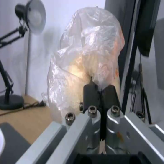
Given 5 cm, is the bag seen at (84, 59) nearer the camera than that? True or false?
False
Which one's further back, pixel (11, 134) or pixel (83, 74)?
That would be pixel (11, 134).
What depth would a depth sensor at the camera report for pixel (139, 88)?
Somewhere near 231.8 cm.
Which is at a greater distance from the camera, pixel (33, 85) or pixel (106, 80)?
The farther one is pixel (33, 85).
